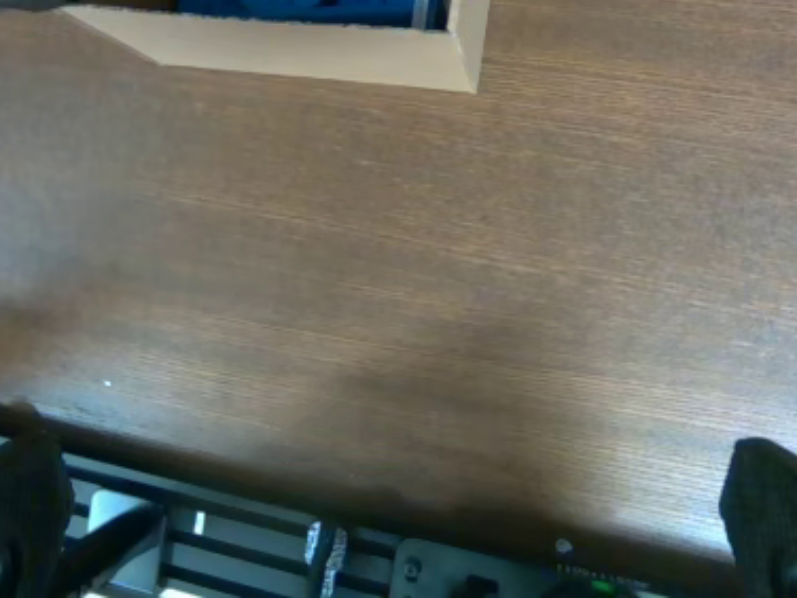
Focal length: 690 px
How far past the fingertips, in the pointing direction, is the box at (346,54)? 10.3 inches or so.
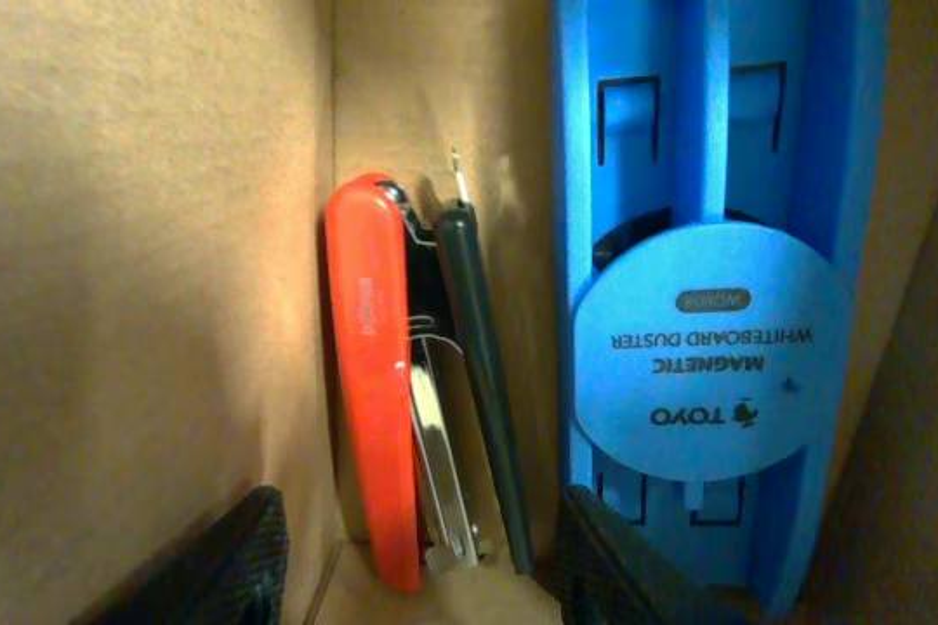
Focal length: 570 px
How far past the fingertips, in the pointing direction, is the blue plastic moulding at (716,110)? 1.2 inches or so.
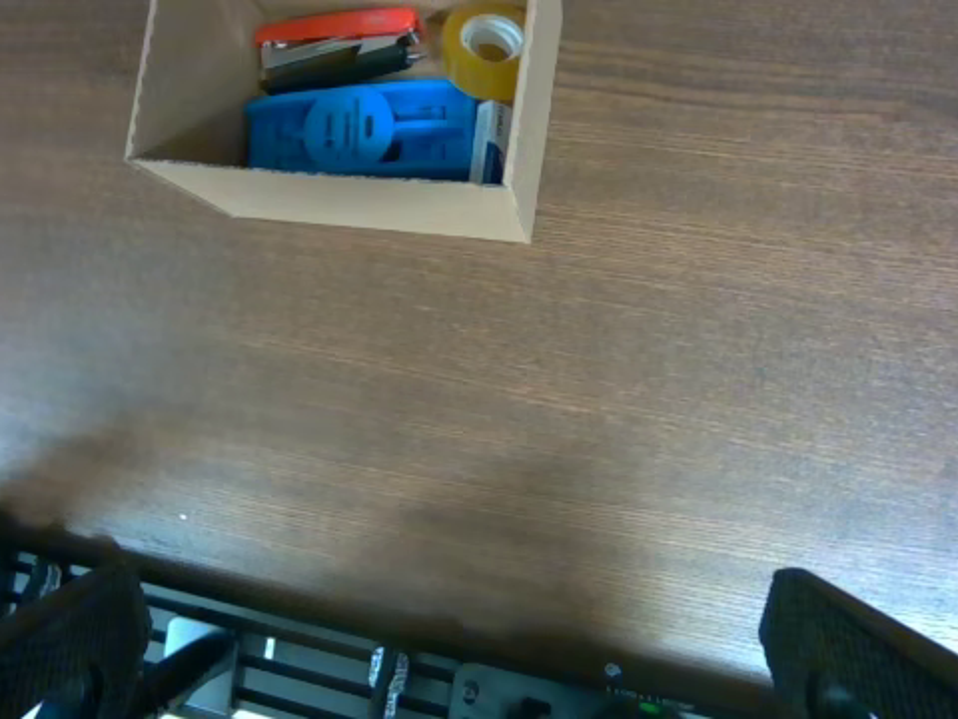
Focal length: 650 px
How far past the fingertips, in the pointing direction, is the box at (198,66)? 12.7 inches or so.
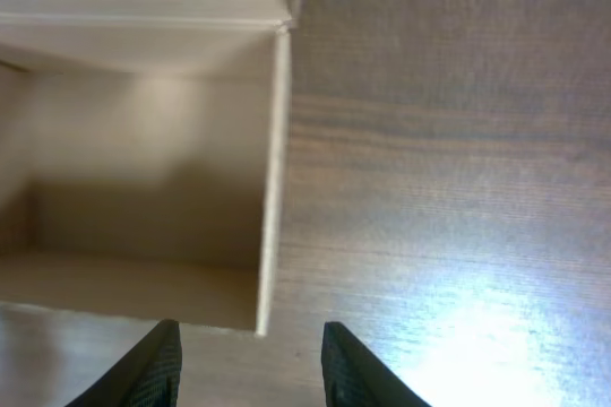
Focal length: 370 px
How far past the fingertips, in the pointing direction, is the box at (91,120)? 7.7 inches or so.
